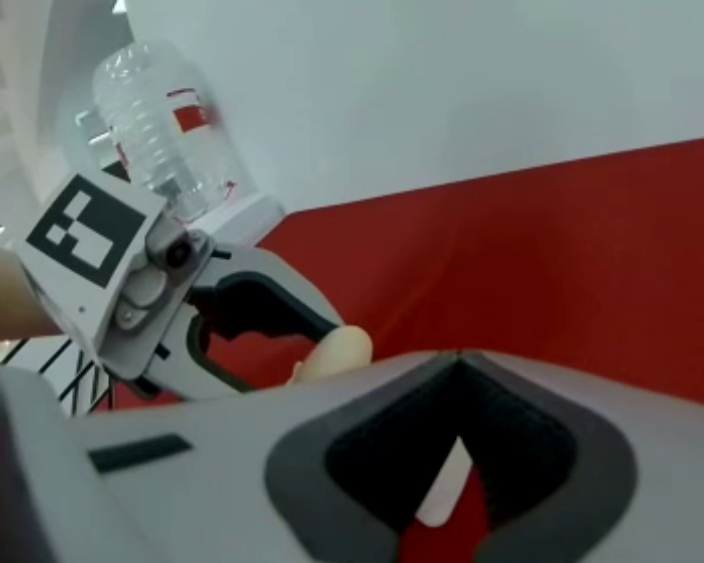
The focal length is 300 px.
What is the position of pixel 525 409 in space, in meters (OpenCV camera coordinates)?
(0.041, 0.035, 0.069)

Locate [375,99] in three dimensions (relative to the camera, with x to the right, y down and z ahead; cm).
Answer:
(2.8, -33.8, 51.0)

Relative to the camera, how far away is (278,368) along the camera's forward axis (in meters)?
0.383

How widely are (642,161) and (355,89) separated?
53.6 centimetres

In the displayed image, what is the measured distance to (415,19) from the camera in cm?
37.5

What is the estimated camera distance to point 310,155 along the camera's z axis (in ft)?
2.230

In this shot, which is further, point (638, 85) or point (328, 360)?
point (638, 85)

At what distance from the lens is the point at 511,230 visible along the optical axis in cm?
35.5

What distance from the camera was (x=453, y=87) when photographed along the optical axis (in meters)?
0.422

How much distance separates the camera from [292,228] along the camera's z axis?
0.749 meters

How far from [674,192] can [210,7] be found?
99.2 centimetres

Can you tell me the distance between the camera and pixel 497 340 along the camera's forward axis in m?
0.255

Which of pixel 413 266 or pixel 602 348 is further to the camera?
pixel 413 266

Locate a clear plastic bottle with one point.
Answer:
(157, 137)

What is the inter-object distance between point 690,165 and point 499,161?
32.3cm

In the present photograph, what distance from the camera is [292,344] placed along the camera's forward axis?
40.4 centimetres

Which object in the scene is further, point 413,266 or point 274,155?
point 274,155

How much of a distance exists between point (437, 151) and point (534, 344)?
1.370 feet
